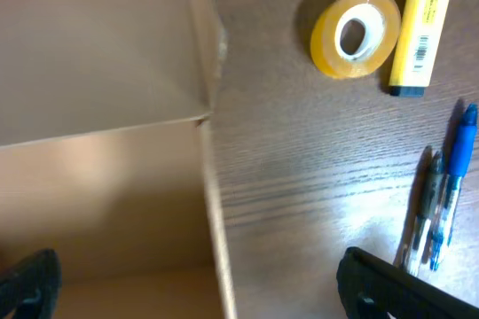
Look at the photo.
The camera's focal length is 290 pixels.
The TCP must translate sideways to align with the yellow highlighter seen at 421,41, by 153mm right.
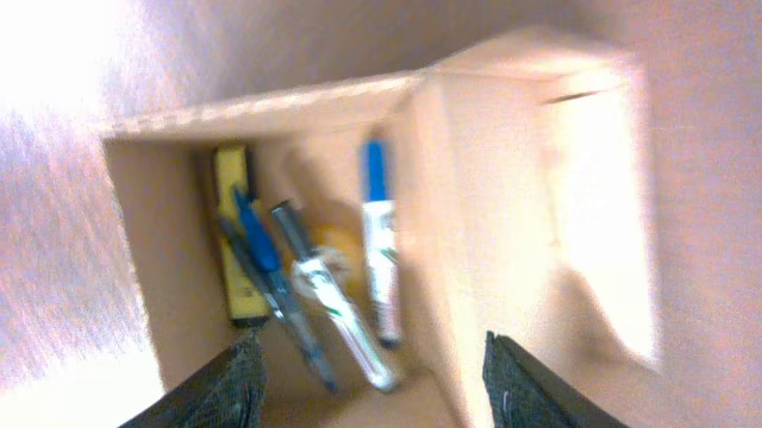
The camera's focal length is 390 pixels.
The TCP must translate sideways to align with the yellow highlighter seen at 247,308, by 85mm left.
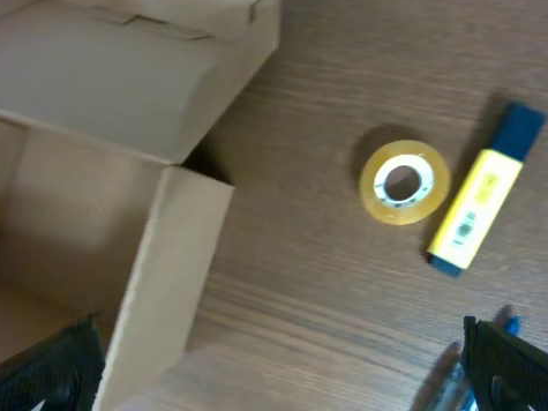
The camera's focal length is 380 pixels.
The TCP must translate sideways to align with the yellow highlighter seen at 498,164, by 134mm right.
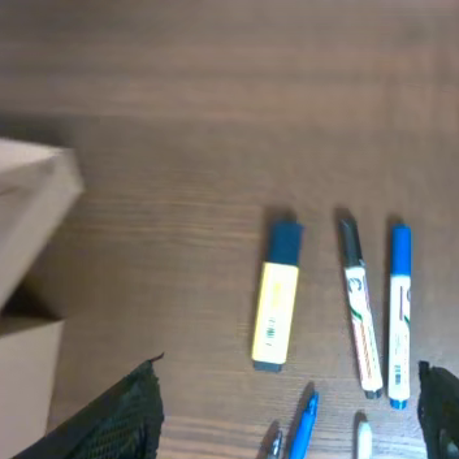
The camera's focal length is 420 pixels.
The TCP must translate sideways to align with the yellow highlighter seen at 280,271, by 11mm left.
